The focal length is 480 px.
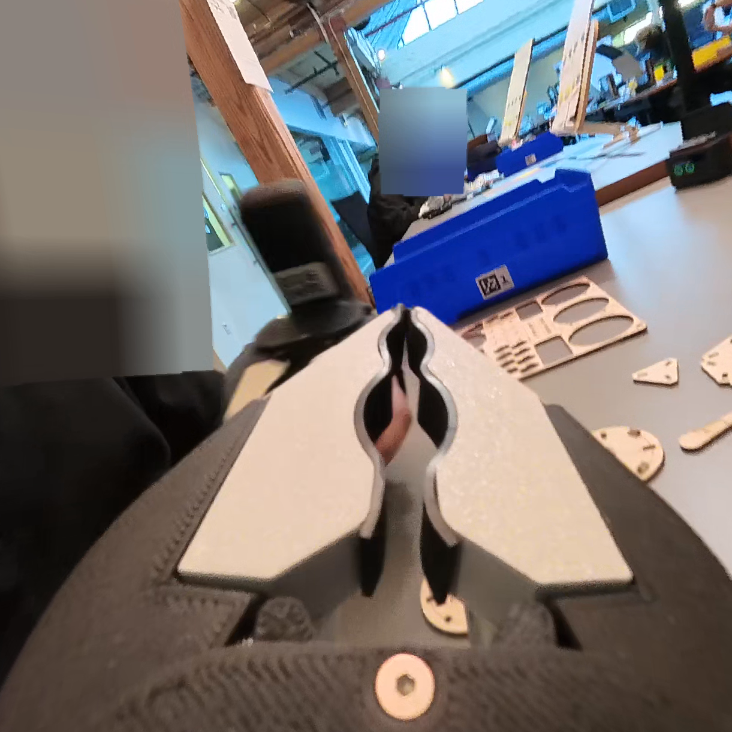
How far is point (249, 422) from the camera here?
0.092 metres

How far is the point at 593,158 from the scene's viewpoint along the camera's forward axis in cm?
119.5

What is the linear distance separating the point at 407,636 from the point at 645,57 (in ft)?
16.954

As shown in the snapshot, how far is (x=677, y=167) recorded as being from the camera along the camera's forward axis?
639 millimetres

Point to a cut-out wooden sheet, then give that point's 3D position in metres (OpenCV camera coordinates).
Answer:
[555,332], at (0.176, -0.031, 0.430)

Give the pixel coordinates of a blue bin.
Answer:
[493,244]

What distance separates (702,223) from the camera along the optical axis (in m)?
0.491

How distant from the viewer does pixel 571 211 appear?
52.1cm

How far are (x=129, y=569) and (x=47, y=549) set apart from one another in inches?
10.78

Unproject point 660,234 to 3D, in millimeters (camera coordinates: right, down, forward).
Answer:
(343, -153, 528)

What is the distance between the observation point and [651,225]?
57.5cm

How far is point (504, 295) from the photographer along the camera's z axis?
584 millimetres

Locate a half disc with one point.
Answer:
[633,450]

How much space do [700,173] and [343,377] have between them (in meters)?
0.739

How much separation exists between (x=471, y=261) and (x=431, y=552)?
527 mm

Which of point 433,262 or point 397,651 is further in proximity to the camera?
point 433,262

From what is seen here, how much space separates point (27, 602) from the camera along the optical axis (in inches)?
10.64

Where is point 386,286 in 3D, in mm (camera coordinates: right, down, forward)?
(28, -99, 598)
